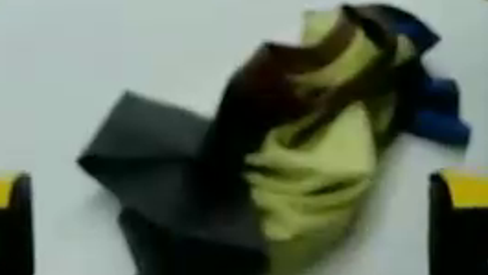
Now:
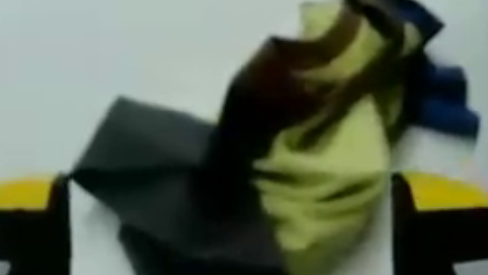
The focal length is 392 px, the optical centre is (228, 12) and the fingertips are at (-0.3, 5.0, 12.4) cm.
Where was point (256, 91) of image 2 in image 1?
[252, 91]
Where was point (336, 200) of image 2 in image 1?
[321, 195]
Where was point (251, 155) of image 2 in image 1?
[244, 150]
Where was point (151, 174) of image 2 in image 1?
[151, 163]
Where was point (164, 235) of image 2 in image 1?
[161, 219]
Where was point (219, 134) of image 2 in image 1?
[215, 129]
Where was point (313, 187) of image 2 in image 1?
[299, 182]
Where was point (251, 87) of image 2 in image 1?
[246, 88]
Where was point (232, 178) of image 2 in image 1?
[226, 170]
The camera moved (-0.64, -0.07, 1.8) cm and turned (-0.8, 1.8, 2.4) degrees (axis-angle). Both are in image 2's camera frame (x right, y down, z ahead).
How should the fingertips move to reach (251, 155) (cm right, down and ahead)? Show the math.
Same point in image 1: (244, 150)
Lens distortion: small
Without the rotation = (244, 150) rotated by (0.8, -1.8, -2.4) degrees = (237, 143)
Parallax in x = 237 - 251 = -14 px
Pixels from centre = 237 - 228 = 9 px
Depth = (focal length * move right - pixels from centre * move ahead) / parallax = (392 * (-0.64) - 9 * 1.8) / (-14) = (-250.88 - 16.2) / (-14) = -267.08 / (-14) = 19.1 cm
Right of the camera ~ 1.2 cm
Down from the camera ~ 7.3 cm
Offset = (right, down, depth) - fingertips = (1.2, 7.3, 19.1) - (-0.3, 5.0, 12.4) = (1.5, 2.3, 6.7) cm
Between the fingers? no
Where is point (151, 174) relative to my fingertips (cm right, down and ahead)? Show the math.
Same point in image 1: (151, 163)
Lens distortion: too large to triangulate
Depth by eye ~ 19.3 cm
Right of the camera ~ -4.1 cm
Down from the camera ~ 8.6 cm
Offset = (right, down, depth) - fingertips = (-4.1, 8.6, 19.3) - (-0.3, 5.0, 12.4) = (-3.8, 3.6, 6.9) cm
Between the fingers? no
